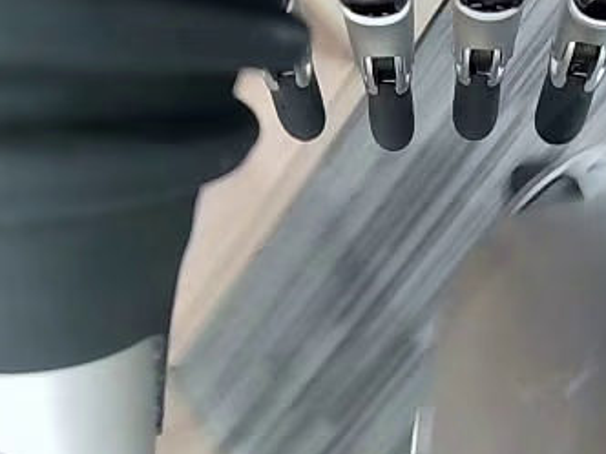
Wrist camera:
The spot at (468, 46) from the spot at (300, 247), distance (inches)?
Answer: 20.4 inches.
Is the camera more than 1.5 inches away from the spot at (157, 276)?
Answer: Yes.
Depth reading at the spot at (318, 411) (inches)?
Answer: 26.3 inches.
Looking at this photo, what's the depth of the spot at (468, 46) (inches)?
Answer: 6.2 inches.
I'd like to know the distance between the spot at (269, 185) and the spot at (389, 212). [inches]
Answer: 5.3 inches.
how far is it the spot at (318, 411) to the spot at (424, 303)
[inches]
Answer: 7.2 inches.
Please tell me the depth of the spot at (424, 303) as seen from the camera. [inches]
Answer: 24.5 inches.
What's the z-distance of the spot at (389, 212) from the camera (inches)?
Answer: 24.9 inches.
